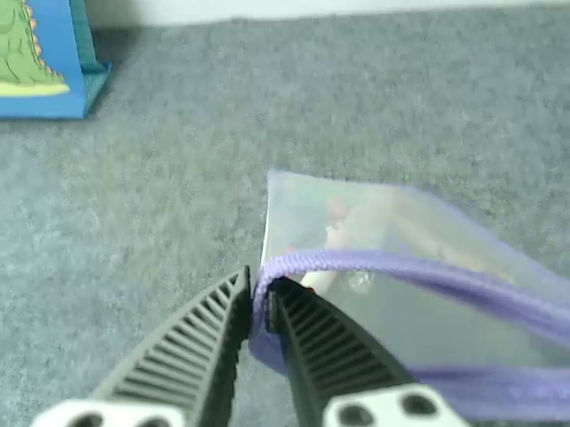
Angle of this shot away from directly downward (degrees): 32
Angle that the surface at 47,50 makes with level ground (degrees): 56
